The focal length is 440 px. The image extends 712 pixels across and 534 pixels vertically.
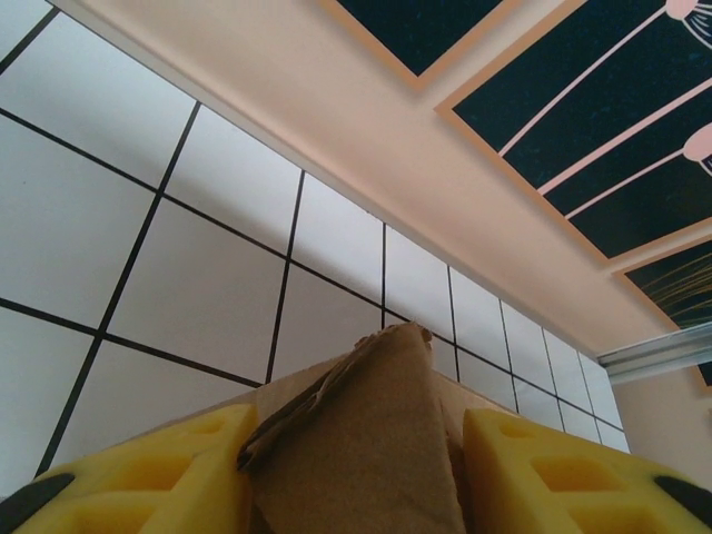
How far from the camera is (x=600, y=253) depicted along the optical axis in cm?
52.8

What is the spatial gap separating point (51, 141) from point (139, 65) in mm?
101

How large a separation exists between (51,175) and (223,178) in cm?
10.9

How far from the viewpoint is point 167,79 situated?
12.76 inches

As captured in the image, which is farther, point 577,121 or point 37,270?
point 577,121

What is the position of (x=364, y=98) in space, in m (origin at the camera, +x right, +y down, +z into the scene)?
(0.009, -0.145, 0.372)

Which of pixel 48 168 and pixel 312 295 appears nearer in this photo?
pixel 48 168

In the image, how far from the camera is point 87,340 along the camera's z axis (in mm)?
217

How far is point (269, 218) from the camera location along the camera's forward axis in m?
0.336

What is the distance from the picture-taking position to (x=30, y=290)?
0.686 ft

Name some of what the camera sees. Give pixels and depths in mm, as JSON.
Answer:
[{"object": "metal post", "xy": [656, 350], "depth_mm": 692}, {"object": "box", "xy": [373, 423], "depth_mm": 79}, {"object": "back wall", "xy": [334, 145], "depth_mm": 409}]

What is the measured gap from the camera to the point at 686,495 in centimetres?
6.0

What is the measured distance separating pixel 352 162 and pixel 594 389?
490 millimetres

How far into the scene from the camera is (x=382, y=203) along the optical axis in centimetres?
45.7

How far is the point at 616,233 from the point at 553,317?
17.7cm

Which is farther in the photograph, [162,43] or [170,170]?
[162,43]

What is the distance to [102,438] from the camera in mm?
204

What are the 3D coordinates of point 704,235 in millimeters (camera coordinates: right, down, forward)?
(400, -39, 496)
